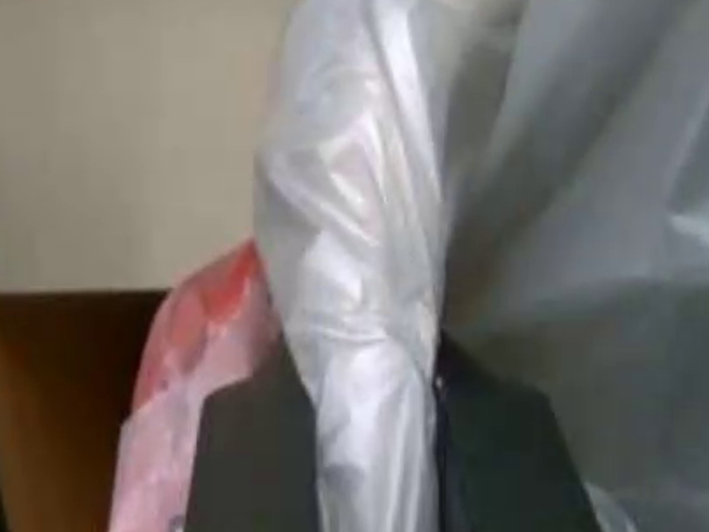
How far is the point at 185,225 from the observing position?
1.305 feet

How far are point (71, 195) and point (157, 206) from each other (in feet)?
0.136

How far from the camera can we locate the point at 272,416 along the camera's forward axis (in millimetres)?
112

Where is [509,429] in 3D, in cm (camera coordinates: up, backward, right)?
(-1.6, -11.2, 2.0)

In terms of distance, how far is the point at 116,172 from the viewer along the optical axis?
0.390 m

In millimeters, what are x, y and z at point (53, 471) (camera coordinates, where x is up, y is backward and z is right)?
(-93, -502, -182)

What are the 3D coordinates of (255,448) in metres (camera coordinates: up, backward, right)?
(-0.017, -0.107, -0.013)

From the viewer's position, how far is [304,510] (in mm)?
99

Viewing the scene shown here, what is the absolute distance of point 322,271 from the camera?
118 millimetres

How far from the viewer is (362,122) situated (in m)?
0.123

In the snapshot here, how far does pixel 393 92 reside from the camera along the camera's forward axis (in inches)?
4.88

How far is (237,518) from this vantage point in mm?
98

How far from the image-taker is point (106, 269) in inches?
16.12
